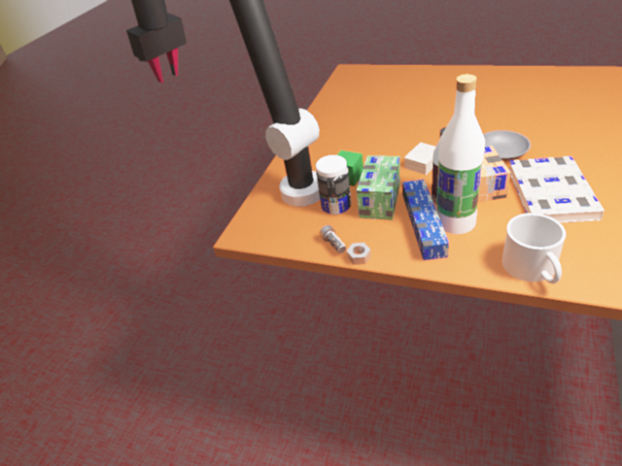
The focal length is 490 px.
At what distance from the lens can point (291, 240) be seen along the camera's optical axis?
100.8 centimetres

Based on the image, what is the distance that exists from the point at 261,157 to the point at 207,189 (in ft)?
1.21

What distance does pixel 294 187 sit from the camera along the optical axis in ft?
3.54

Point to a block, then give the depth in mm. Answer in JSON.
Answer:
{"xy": [420, 159], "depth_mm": 1107}

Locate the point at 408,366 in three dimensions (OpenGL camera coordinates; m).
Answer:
(0.323, -0.441, -1.622)

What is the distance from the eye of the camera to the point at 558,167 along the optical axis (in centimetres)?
103.1

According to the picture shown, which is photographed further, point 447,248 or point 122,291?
point 122,291

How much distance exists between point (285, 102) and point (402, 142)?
391 mm

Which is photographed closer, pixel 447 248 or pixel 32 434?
pixel 447 248

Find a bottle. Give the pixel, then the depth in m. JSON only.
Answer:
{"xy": [460, 162], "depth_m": 0.848}

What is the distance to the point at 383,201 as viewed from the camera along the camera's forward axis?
98.3 cm

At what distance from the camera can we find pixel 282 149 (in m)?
1.00

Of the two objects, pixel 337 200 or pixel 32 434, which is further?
pixel 32 434

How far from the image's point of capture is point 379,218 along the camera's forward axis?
3.335ft

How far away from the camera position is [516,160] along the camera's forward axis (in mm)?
1069

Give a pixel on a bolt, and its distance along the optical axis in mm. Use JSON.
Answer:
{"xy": [331, 239], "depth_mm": 960}

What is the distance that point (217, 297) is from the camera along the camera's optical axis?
77.74 inches

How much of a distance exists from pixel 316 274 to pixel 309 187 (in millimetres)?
958

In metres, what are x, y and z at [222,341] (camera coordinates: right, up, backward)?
(-0.327, -0.398, -1.806)

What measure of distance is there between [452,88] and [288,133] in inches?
25.98

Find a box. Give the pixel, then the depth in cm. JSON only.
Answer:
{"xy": [379, 187], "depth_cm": 97.6}
